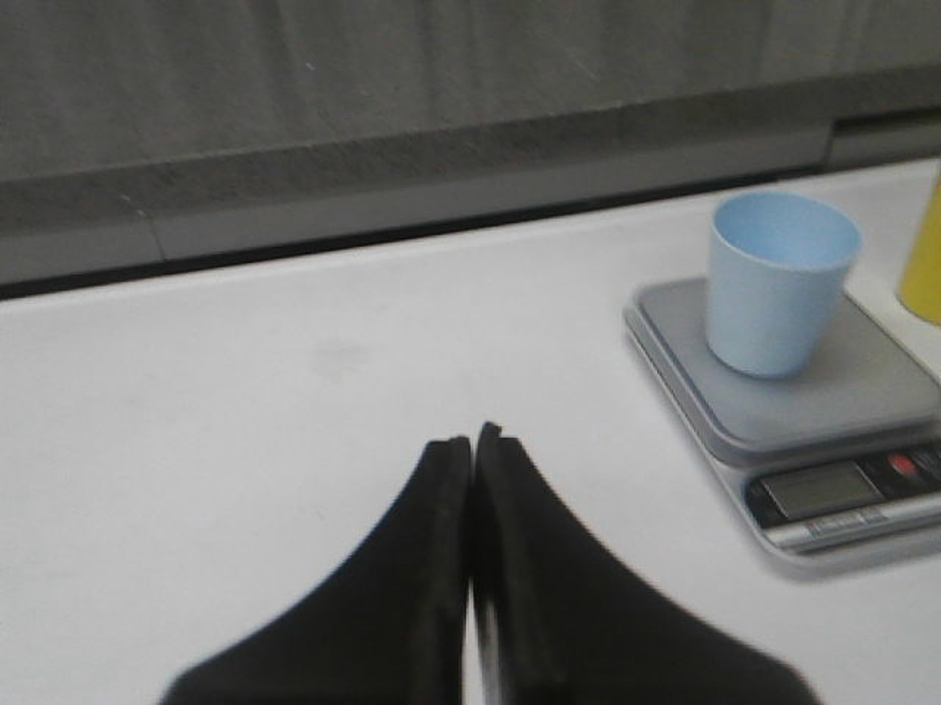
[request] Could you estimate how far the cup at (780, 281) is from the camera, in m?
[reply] approx. 0.364 meters
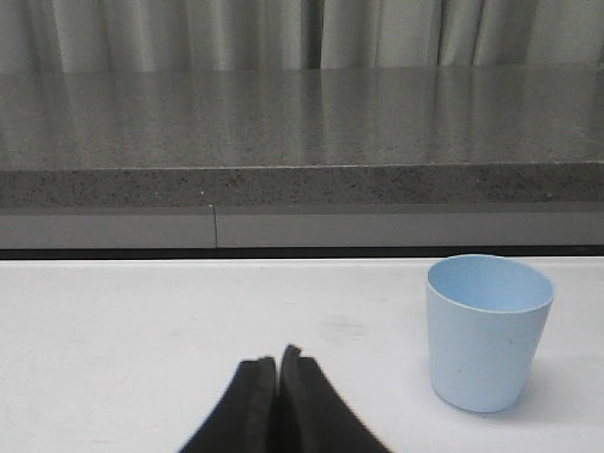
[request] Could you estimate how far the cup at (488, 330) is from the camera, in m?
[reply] approx. 0.344 meters
